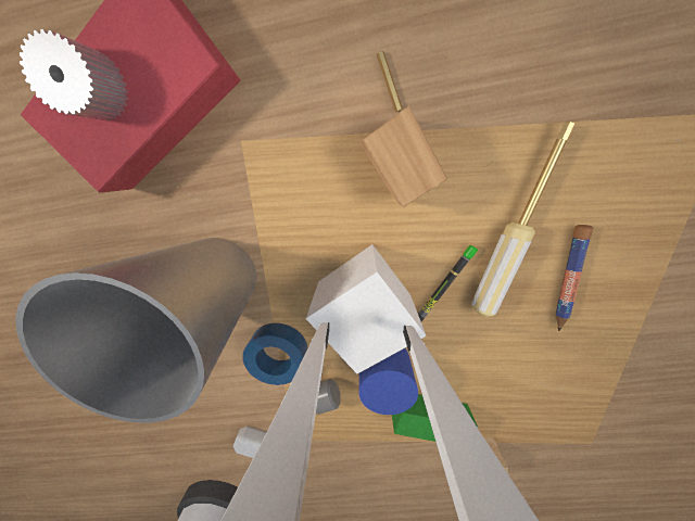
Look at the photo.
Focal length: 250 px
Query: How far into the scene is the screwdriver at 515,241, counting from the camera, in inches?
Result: Roughly 7.0 inches from the viewpoint.
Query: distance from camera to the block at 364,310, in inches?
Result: Its depth is about 6.3 inches.
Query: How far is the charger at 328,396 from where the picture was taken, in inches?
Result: Approximately 9.1 inches.
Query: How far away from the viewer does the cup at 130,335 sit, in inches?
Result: It's 6.6 inches away.
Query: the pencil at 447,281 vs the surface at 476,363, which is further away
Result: Probably the surface at 476,363.
